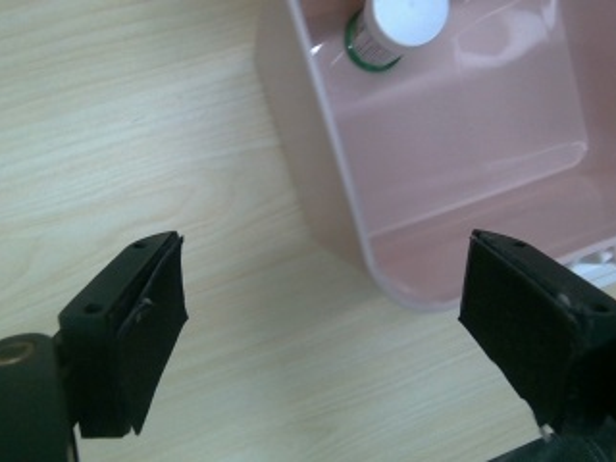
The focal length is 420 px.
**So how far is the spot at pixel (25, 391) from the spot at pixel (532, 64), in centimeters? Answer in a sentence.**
Measured in 3D, the distance from the spot at pixel (25, 391) to the spot at pixel (532, 64) is 32.6 cm.

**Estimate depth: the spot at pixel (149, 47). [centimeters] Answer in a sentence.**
In this image, the depth of the spot at pixel (149, 47) is roughly 23.7 cm.

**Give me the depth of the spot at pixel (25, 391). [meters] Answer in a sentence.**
Relative to the camera, the spot at pixel (25, 391) sits at a depth of 0.054 m.

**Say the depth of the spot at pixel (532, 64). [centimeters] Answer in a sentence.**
Looking through the camera, the spot at pixel (532, 64) is about 28.6 cm away.

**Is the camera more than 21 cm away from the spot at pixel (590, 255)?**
No

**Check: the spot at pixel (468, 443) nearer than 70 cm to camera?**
Yes

